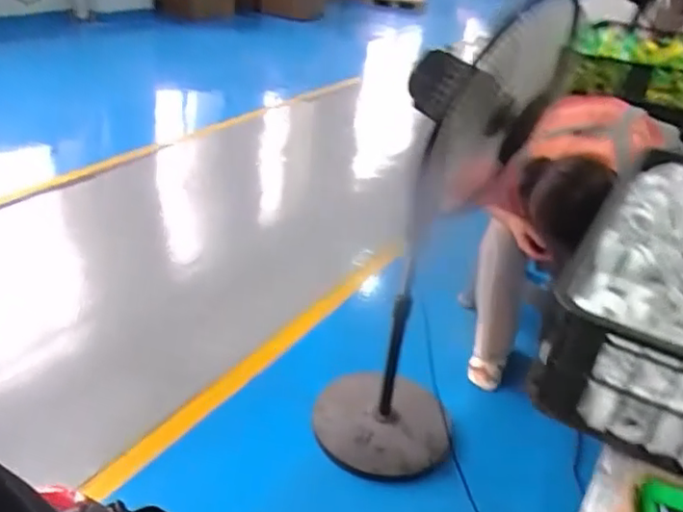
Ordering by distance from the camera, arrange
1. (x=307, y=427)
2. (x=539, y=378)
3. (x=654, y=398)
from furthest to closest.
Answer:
(x=307, y=427) → (x=539, y=378) → (x=654, y=398)

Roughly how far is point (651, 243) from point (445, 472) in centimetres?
79.2

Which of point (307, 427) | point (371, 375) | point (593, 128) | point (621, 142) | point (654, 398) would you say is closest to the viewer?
point (654, 398)

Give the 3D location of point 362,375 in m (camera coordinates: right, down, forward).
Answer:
(0.063, 0.359, 1.803)

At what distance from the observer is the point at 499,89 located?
0.973m

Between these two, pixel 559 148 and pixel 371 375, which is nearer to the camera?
pixel 559 148

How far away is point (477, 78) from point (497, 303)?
3.698 feet

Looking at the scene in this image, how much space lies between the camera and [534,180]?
4.402ft

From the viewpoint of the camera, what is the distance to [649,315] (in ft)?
2.393

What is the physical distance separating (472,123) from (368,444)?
857 mm

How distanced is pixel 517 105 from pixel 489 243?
839 millimetres

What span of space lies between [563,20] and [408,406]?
3.487 ft

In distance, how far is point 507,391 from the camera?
1.740 metres

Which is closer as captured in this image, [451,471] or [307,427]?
[451,471]

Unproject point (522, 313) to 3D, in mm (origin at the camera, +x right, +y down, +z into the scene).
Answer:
(561, 178, 1891)

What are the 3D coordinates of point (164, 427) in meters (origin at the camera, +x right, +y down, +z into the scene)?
(-0.470, 0.456, 1.578)

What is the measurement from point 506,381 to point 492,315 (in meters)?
0.242

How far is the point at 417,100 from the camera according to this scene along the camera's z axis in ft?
3.639

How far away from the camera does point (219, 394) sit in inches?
63.49

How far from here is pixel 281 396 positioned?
5.514ft

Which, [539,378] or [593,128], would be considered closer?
[539,378]

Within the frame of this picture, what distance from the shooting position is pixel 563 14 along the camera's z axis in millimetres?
900

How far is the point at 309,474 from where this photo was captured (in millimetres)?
1591
